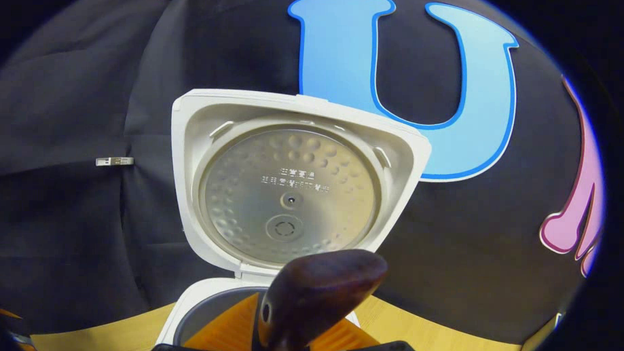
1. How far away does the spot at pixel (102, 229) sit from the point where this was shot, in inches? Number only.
12.0
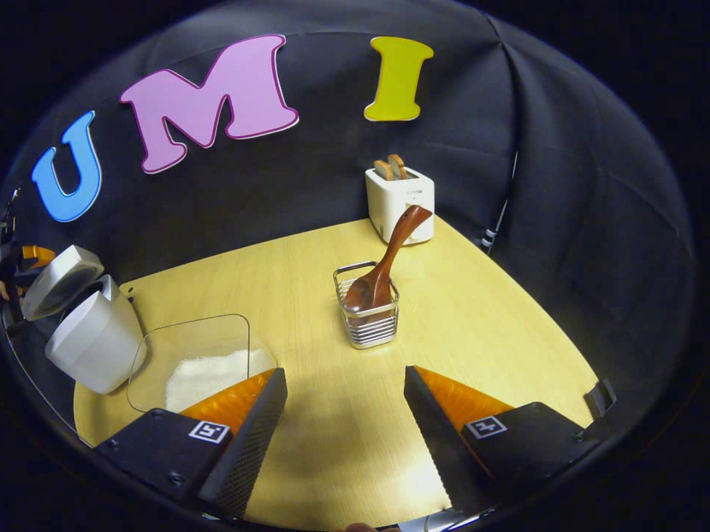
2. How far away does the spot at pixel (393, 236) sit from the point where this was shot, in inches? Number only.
11.8
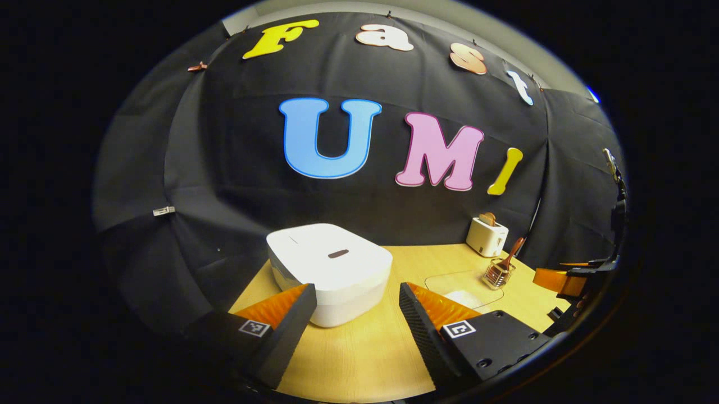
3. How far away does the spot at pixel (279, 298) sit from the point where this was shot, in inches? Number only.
4.2
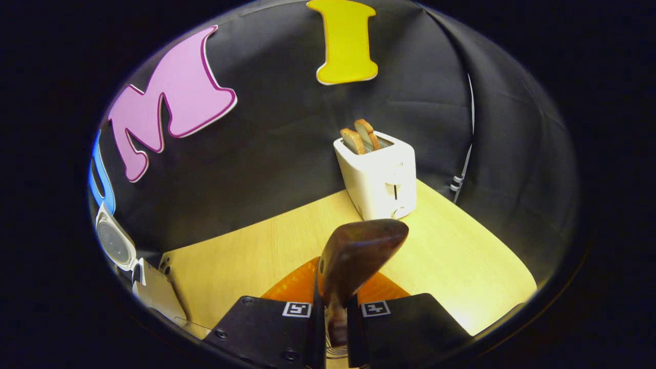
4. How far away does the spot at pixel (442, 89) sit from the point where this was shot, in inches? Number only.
11.7
